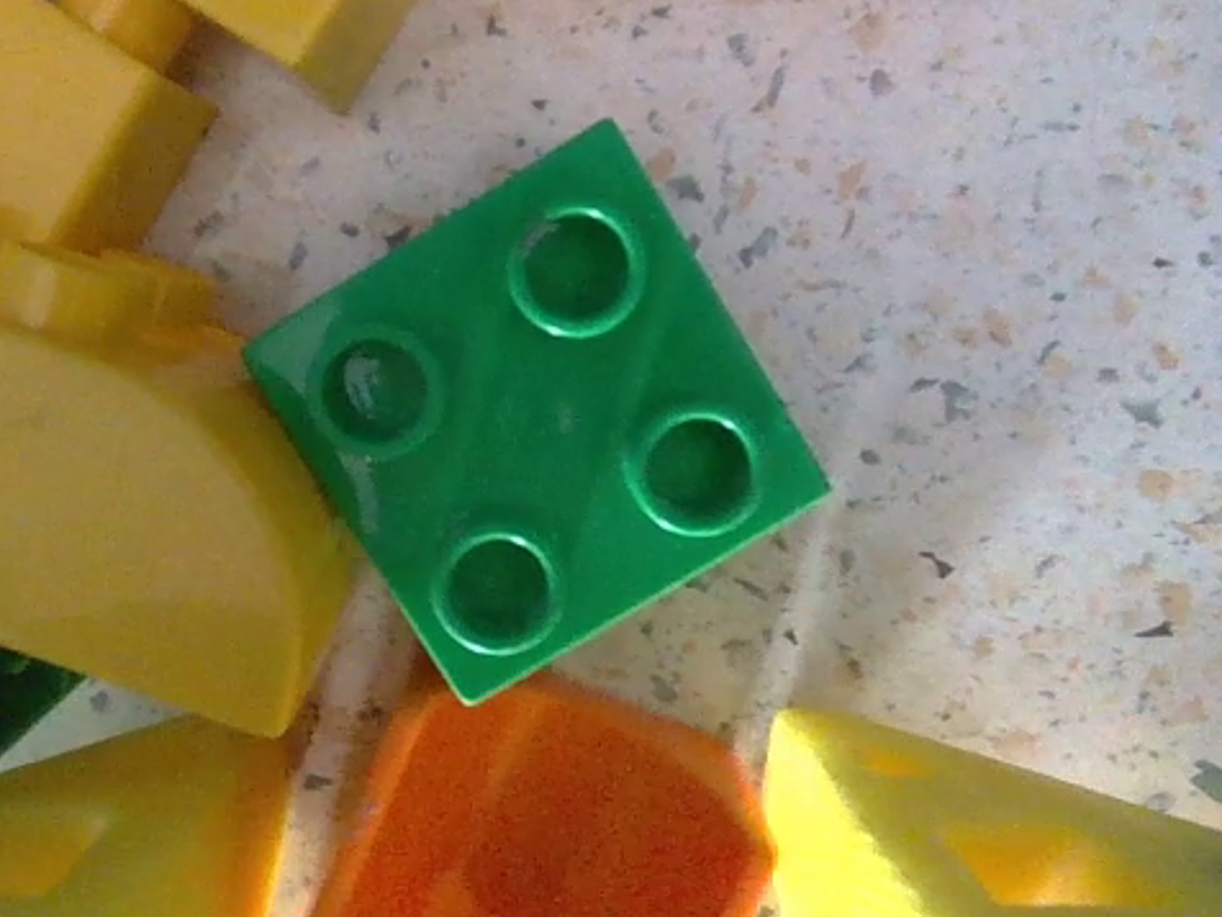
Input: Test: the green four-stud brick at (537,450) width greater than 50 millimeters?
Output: no
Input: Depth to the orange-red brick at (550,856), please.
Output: About 80 millimeters from the camera.
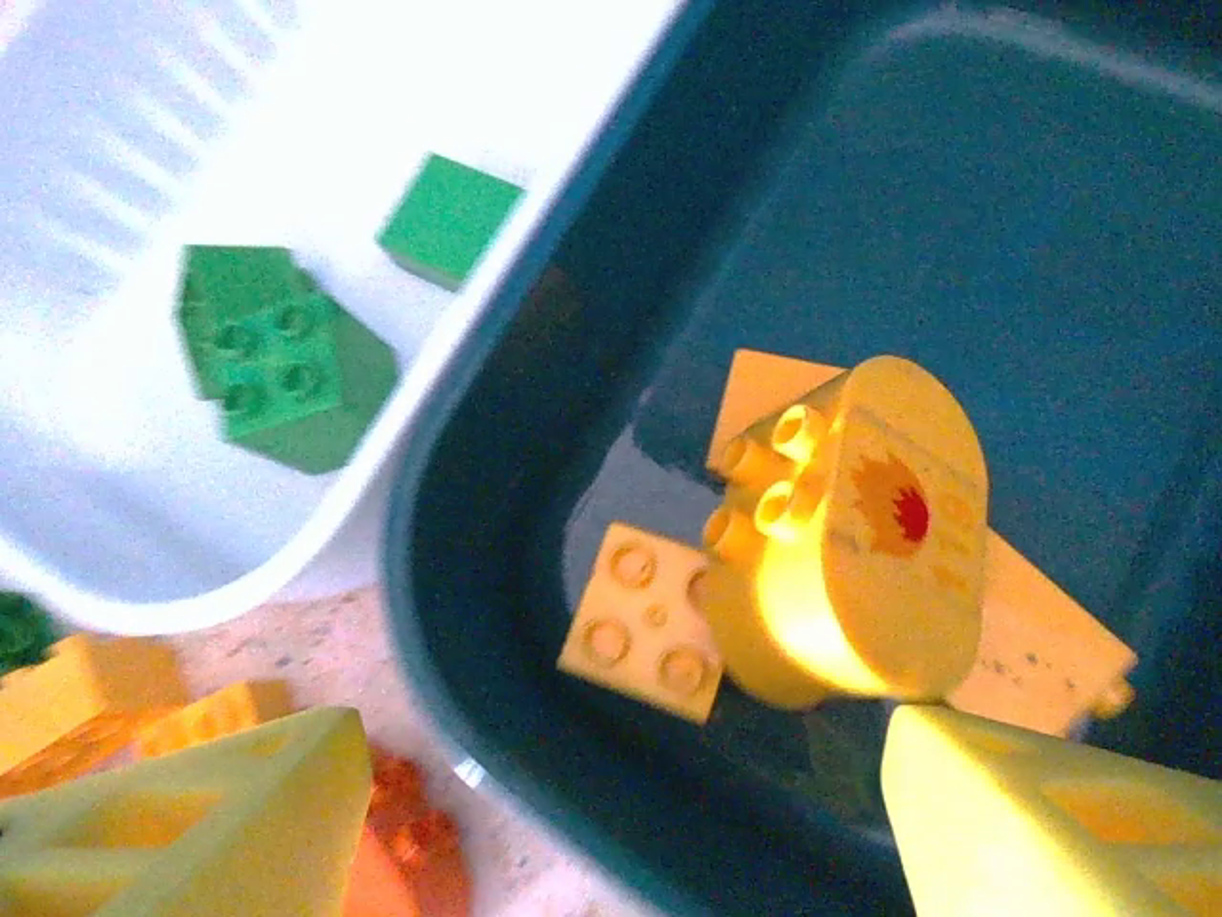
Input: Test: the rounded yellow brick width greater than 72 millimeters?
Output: no
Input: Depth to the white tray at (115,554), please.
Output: About 171 millimeters from the camera.
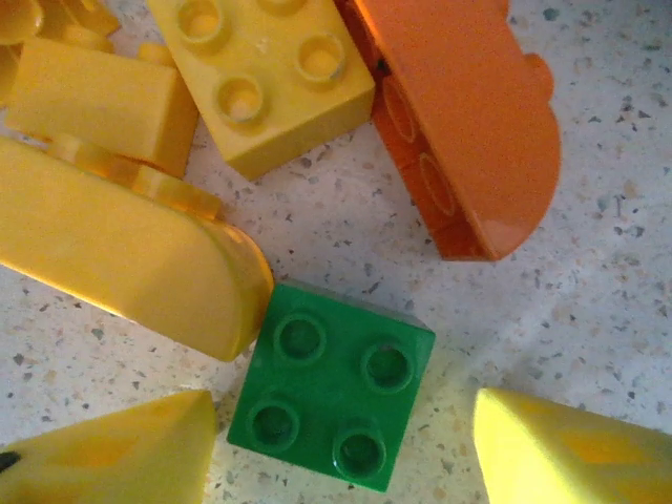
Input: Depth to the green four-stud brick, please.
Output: About 74 millimeters from the camera.
